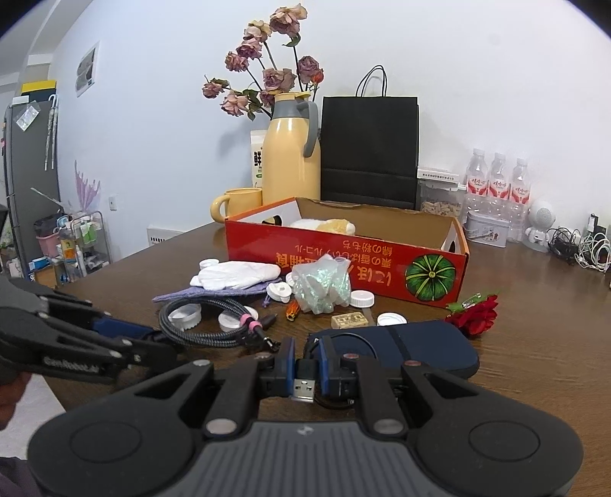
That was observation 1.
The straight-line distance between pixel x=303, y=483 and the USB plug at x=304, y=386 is 6.4 cm.
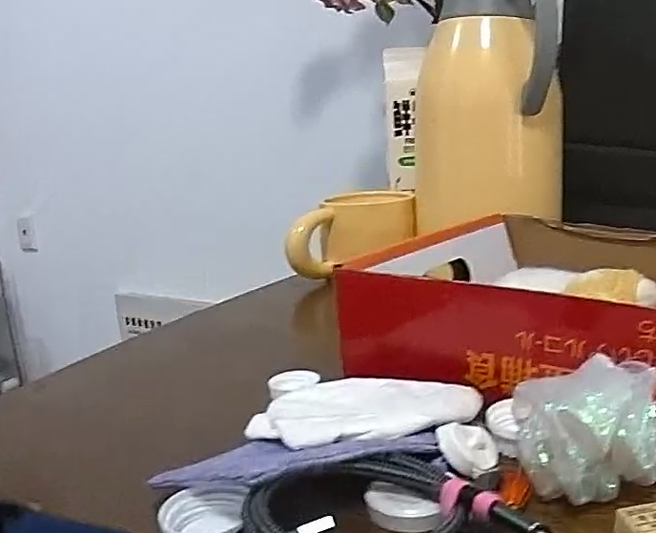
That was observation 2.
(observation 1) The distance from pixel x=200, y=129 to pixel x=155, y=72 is 47.3 cm.
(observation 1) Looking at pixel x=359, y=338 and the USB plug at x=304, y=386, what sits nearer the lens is the USB plug at x=304, y=386.
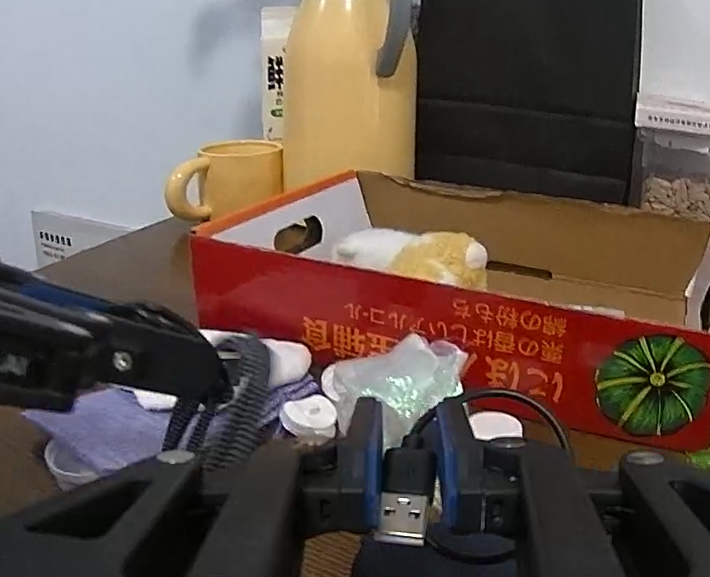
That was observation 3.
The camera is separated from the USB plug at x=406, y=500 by 10.6 cm.
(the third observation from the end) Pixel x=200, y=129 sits 94.2 cm from the camera.
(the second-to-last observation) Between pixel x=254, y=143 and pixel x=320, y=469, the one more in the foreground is pixel x=320, y=469.
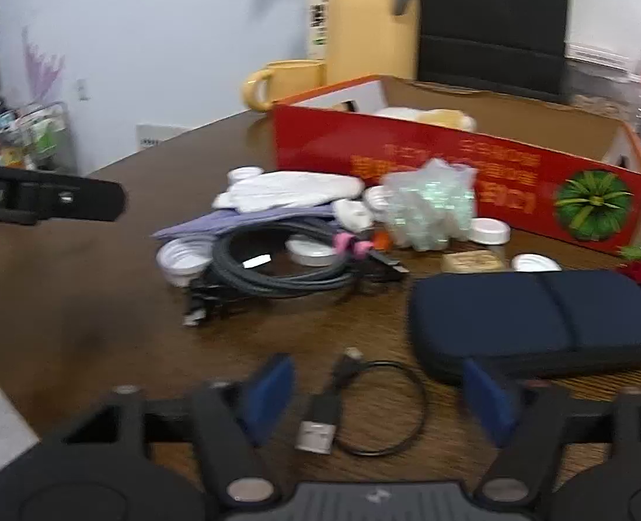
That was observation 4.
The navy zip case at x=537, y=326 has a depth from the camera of 17.8 cm.
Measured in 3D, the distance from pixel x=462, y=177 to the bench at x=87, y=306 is 25.3 cm.
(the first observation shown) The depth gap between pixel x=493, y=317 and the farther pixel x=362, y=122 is 38.4 cm.
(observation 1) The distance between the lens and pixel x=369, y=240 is 31.3 cm.
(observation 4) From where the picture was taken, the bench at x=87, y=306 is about 24.9 cm away.
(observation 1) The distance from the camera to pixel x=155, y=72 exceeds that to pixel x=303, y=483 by 88.1 cm.
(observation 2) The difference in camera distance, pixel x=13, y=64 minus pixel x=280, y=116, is 49.6 cm.
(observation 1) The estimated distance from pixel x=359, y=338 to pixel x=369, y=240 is 13.3 cm.
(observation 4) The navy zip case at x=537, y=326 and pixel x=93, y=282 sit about 27.3 cm from each other.
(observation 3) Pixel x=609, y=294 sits 48.2 cm from the camera.
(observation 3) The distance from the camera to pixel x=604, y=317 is 28.1 cm.
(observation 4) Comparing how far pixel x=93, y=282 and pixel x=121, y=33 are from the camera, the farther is pixel x=121, y=33.
